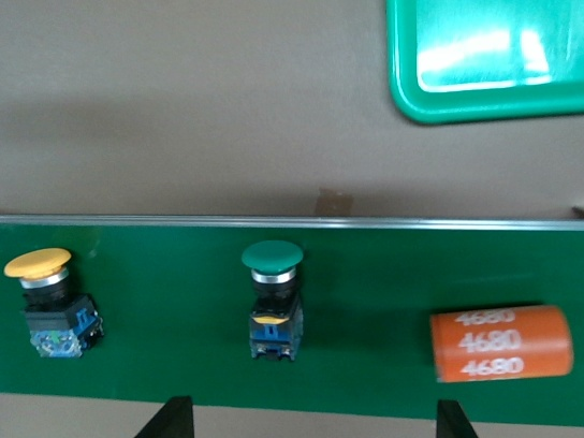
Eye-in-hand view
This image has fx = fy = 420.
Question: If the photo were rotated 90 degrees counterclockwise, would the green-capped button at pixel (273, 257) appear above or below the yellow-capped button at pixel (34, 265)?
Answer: Above

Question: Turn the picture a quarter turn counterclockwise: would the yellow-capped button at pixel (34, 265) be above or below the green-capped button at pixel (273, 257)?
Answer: Below

